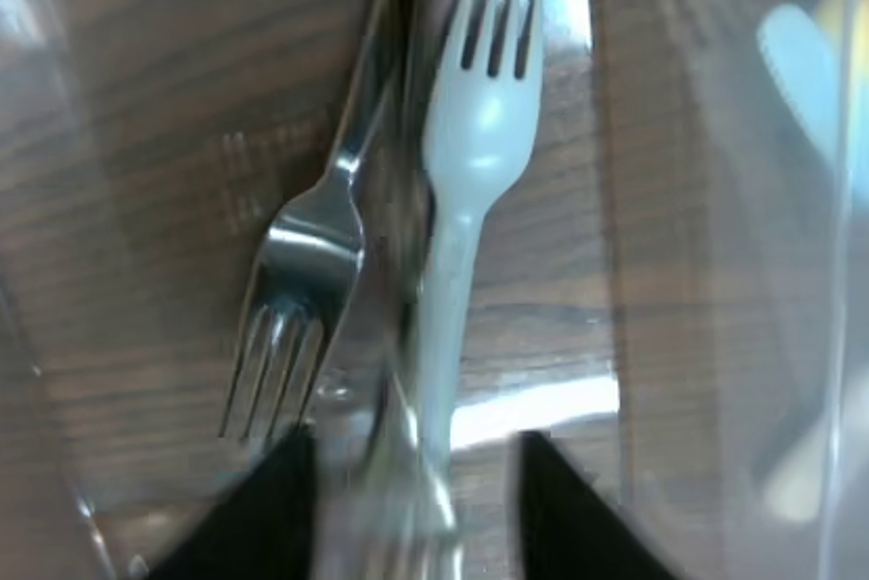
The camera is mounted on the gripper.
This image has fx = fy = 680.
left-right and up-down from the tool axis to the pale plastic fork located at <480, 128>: right: 1.4 centimeters, up: 2.3 centimeters
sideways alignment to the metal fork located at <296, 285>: left: 3.0 centimeters
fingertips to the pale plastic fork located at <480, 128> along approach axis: 7.1 centimeters
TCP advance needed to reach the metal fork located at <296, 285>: 7.4 centimeters
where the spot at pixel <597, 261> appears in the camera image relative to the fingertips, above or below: above
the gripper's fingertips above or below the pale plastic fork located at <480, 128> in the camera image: below
